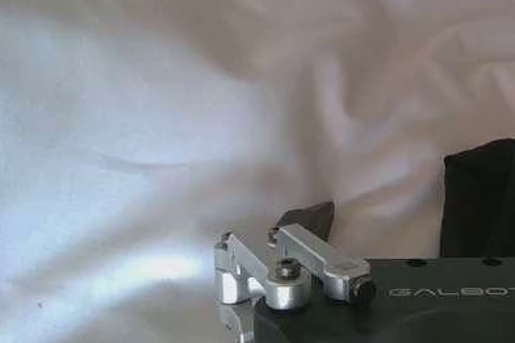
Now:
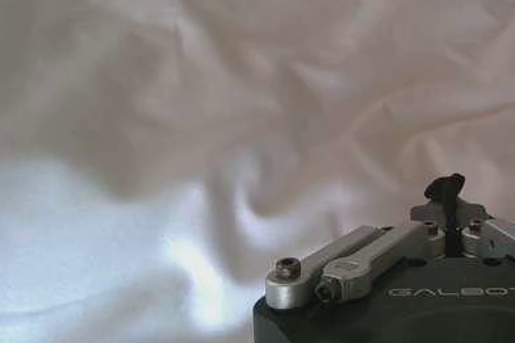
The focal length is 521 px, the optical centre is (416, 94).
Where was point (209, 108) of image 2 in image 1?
[298, 8]
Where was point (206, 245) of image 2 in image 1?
[300, 130]
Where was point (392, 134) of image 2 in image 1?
[465, 60]
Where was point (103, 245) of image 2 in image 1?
[207, 114]
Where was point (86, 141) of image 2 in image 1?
[190, 18]
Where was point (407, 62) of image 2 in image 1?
out of view
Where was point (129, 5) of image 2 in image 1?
out of view
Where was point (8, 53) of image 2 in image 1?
out of view
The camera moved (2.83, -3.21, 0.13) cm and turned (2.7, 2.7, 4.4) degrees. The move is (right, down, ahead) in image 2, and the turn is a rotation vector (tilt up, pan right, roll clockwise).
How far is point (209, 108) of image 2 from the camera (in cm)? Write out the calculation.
In image 1: (298, 8)
Lens distortion: small
With the camera's turn undone = (298, 8) rotated by (-2.7, -2.7, -4.4) degrees = (267, 42)
Disparity in y = 42 - 108 = -66 px
Pixels from centre = 42 - 94 = -52 px
Depth = (focal length · move down - pixels from centre · move ahead) / disparity = (521 · (-3.21) - (-52) · 0.13) / (-66) = (-1672.41 - (-6.76)) / (-66) = -1665.65 / (-66) = 25.2 cm
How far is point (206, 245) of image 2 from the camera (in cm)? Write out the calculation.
In image 1: (300, 130)
Lens distortion: small
With the camera's turn undone = (300, 130) rotated by (-2.7, -2.7, -4.4) degrees = (277, 165)
Disparity in y = 165 - 245 = -80 px
Pixels from centre = 165 - 94 = 71 px
Depth = (focal length · move down - pixels from centre · move ahead) / disparity = (521 · (-3.21) - 71 · 0.13) / (-80) = (-1672.41 - 9.23) / (-80) = -1681.64 / (-80) = 21.0 cm
